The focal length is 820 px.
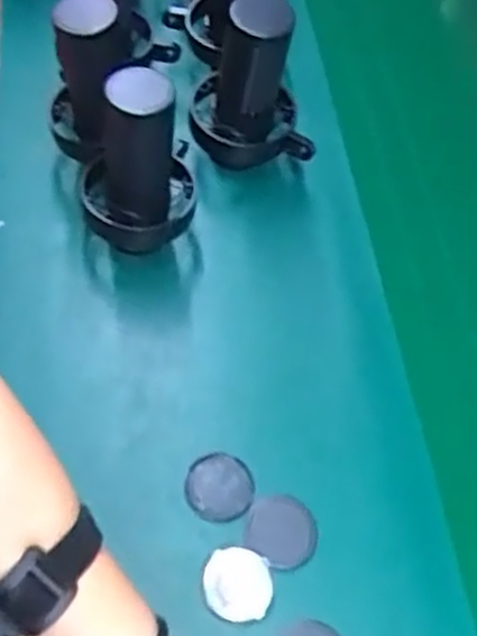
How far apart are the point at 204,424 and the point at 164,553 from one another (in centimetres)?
10.1

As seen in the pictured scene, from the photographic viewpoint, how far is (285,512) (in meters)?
0.609

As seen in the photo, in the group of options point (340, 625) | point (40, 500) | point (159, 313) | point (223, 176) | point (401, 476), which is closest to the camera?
point (40, 500)

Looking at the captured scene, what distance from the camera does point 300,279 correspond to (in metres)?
0.726

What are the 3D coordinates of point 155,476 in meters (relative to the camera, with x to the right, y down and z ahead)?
(-0.063, 0.119, 0.625)

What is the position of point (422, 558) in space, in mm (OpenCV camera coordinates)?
(126, 165, 593)

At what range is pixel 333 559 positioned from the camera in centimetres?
59.1

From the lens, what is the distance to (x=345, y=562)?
0.589 m

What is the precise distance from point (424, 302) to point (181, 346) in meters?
0.535

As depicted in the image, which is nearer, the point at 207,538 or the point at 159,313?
the point at 207,538

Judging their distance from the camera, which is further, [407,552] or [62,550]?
[407,552]

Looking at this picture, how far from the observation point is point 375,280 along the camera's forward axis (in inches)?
27.90

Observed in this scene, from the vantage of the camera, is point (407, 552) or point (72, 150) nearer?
point (407, 552)

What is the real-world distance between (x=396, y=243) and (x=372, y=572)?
1.980ft

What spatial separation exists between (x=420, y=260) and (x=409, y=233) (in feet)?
0.128

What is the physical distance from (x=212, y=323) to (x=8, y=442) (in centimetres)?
34.0

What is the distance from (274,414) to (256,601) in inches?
5.58

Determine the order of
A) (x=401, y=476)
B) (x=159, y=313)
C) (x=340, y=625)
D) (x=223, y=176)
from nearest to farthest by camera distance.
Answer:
(x=340, y=625), (x=401, y=476), (x=159, y=313), (x=223, y=176)

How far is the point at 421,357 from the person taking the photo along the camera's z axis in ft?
3.850

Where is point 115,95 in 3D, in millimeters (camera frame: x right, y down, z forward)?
(-92, -166, 601)

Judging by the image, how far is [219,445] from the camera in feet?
2.084

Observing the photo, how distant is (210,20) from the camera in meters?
0.798

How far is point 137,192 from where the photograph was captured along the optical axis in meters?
0.685
